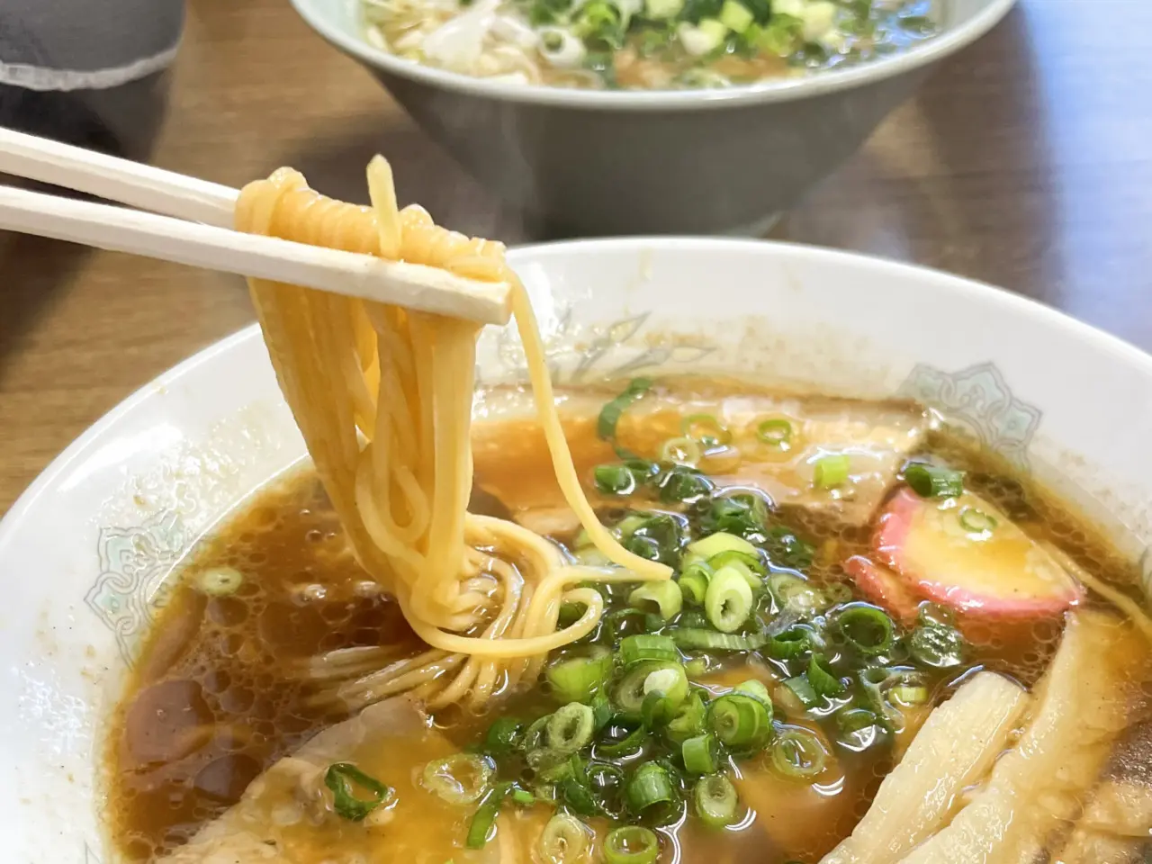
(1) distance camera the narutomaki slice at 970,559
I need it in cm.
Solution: Approximately 28.4 centimeters
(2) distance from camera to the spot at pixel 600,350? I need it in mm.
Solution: Approximately 322 millimeters
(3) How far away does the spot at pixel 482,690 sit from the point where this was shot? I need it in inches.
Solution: Approximately 10.5 inches
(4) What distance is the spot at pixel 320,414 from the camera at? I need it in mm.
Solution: Approximately 255 millimeters
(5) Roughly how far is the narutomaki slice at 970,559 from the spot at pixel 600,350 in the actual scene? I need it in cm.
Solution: Approximately 9.2 centimeters
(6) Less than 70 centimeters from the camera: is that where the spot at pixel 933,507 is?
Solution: Yep
